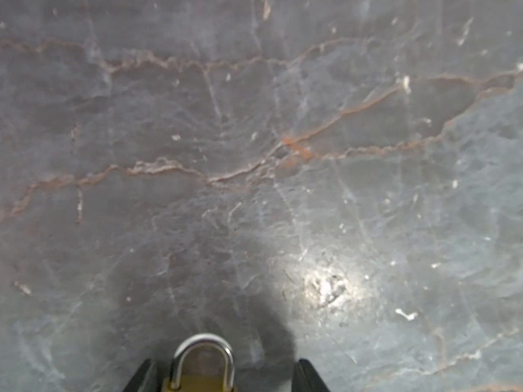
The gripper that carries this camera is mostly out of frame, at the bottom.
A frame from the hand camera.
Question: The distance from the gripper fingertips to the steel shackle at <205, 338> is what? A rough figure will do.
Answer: Around 13 millimetres to the steel shackle at <205, 338>.

